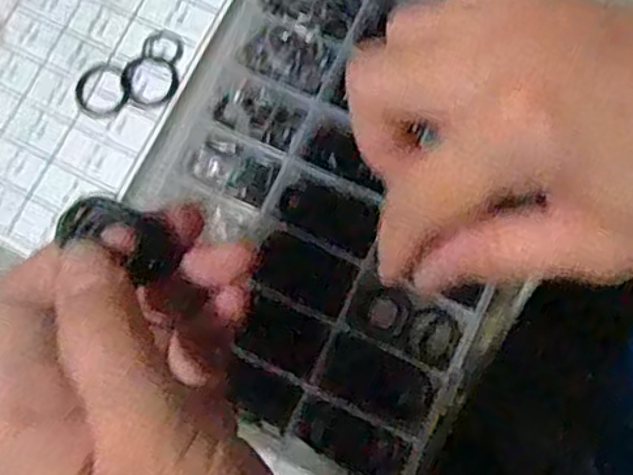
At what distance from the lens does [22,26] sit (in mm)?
336

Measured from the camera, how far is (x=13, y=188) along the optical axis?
323 mm

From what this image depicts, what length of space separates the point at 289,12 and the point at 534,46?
0.132m

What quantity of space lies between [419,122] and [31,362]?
0.384ft

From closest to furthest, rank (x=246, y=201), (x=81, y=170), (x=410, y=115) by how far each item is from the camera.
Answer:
(x=410, y=115), (x=246, y=201), (x=81, y=170)

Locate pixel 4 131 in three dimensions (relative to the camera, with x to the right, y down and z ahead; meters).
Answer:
(-0.132, -0.045, 0.329)

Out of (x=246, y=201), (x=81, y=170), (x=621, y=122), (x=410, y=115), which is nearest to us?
(x=621, y=122)

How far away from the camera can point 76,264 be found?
0.186 metres

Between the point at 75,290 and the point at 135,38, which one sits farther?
the point at 135,38

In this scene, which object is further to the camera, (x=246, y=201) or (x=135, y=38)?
(x=135, y=38)

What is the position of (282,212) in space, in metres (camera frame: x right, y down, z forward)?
(-0.012, -0.009, 0.280)

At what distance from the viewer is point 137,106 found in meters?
0.322

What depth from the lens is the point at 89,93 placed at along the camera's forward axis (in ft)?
1.072

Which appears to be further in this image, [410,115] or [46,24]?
[46,24]

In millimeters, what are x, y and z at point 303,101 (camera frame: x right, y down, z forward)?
(-5, -51, 284)

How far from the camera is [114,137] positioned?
0.321 meters

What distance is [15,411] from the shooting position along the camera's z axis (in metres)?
0.183

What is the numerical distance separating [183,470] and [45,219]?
0.597 ft

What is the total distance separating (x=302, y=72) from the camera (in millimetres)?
284

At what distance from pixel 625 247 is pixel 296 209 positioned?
123 mm

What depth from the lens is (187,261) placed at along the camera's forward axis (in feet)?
0.660

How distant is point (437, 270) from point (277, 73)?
0.105 meters

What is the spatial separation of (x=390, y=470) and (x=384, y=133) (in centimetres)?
13.2
